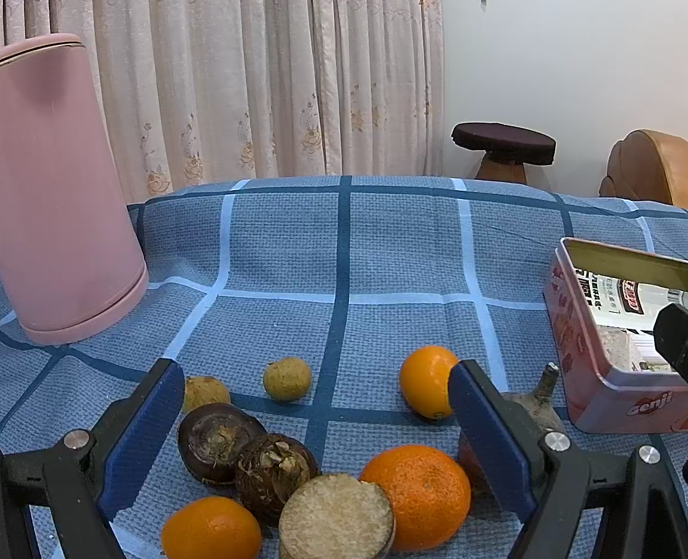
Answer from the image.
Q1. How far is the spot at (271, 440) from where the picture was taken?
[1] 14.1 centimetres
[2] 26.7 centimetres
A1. 1

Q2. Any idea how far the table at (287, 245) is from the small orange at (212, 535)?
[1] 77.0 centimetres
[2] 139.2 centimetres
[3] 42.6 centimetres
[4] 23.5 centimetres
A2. 4

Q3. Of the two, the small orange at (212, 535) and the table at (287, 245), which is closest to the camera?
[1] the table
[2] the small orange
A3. 2

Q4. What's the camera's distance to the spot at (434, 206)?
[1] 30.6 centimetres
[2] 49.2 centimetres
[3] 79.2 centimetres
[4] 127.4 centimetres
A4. 1

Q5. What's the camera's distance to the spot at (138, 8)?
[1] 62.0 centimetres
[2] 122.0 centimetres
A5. 1

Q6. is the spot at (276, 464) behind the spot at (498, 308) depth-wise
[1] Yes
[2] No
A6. 2

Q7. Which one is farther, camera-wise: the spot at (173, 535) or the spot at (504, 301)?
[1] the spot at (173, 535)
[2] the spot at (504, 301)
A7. 2

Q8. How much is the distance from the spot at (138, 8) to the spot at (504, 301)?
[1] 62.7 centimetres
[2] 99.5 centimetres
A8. 2

